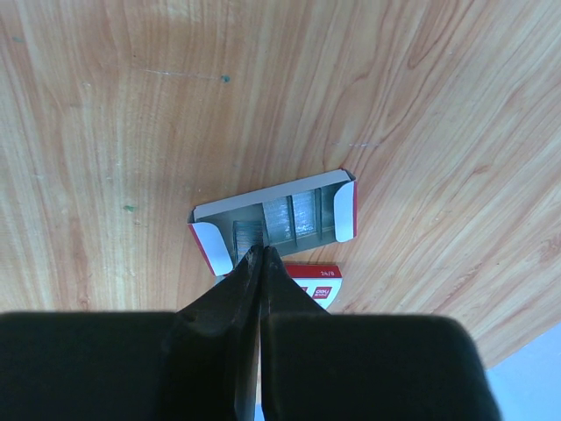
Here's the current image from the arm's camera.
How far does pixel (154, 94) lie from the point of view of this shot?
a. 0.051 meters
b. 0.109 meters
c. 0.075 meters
b
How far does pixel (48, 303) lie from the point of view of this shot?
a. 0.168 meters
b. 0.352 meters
a
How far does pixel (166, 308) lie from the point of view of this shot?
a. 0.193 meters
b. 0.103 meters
a
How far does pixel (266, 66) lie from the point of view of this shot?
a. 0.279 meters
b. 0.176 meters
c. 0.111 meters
c
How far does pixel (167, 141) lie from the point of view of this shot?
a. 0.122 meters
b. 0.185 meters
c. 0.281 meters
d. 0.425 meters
a
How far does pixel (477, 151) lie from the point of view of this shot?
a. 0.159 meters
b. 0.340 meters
a
